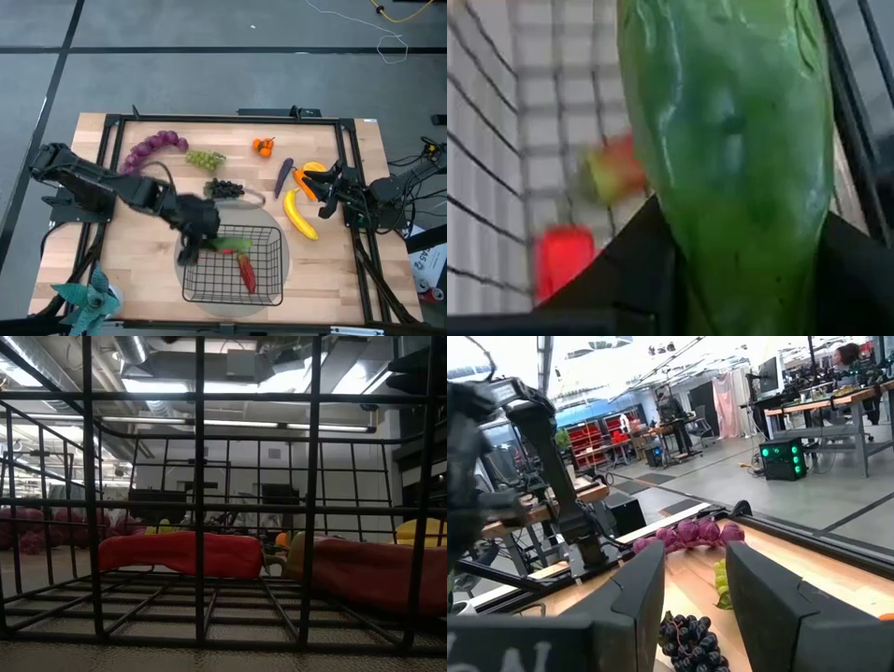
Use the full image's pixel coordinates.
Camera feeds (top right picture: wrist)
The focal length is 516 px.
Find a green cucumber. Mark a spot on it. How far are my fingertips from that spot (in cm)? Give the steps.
Where the fingertips would meet: at (748, 224), depth ≈ 11.0 cm
Green cucumber: at (728, 114), depth ≈ 7.9 cm
Ahead = object depth − fingertip depth = 7.9 − 11.0 = -3.1 cm
Right of the fingertips ≈ -0.6 cm
Down from the fingertips ≈ -2.2 cm
Distance = √(ahead² + right² + down²) = √((-3.1)² + (-0.6)² + (-2.2)²) = 3.8 cm
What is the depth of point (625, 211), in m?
0.308
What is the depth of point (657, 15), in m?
0.081
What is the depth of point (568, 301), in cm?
6.3
